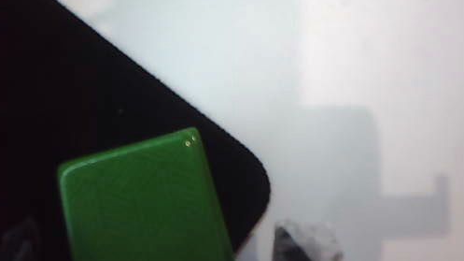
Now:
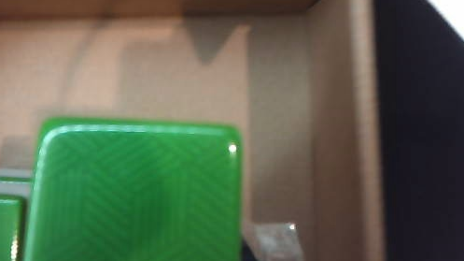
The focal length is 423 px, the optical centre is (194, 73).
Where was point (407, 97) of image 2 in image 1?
[44, 112]
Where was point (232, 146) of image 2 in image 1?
moved
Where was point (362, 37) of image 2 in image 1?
out of view
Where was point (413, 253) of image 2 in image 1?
out of view
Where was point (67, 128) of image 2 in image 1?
moved
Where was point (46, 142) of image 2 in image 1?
moved
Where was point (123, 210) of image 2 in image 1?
moved
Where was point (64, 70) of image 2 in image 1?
out of view
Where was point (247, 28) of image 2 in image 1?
out of view
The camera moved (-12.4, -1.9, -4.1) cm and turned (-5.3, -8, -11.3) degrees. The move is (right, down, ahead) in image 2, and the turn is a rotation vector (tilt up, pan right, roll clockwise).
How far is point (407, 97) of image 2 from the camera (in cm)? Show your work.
In image 1: (44, 112)
Lens distortion: small
Corrected for the turn = (44, 112) rotated by (5.3, 8, 11.3) degrees = (107, 49)
Shift in x = 107 − 407 = -300 px
Pixels from centre = 107 − 194 = -87 px
Depth = (focal length × move right − pixels from centre × move ahead) ÷ shift = (423 × (-12.4) − (-87) × (-4.1)) ÷ (-300) = (-5245.2 − 356.7) ÷ (-300) = -5601.9 ÷ (-300) = 18.7 cm
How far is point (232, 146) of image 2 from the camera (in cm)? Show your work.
In image 1: it moved, so can't triangulate
Depth by eye ≈ 6.1 cm
